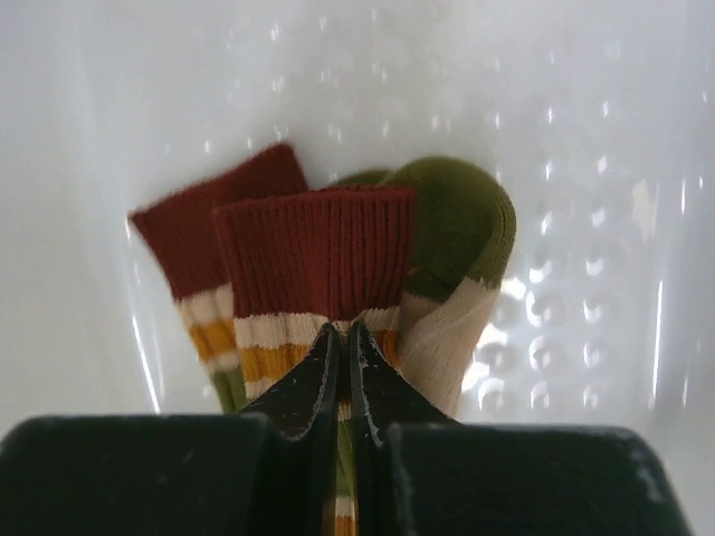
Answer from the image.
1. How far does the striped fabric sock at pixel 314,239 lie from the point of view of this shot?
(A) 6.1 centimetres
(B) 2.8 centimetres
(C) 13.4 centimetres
(C) 13.4 centimetres
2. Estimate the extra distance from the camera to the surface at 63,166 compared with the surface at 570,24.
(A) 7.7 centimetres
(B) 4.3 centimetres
(B) 4.3 centimetres
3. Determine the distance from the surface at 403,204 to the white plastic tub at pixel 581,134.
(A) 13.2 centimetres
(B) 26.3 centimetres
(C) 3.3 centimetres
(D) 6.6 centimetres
(D) 6.6 centimetres
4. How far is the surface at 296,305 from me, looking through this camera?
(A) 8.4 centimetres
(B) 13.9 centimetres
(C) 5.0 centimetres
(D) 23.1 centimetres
(B) 13.9 centimetres
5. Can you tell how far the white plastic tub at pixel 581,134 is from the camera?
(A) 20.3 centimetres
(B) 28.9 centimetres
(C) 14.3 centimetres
(C) 14.3 centimetres
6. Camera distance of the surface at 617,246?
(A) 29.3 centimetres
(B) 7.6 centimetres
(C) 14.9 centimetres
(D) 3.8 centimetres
(C) 14.9 centimetres
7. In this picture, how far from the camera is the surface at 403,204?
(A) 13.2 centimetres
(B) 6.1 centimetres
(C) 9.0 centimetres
(A) 13.2 centimetres
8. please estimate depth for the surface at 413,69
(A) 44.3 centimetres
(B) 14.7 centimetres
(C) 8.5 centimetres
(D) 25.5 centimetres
(B) 14.7 centimetres
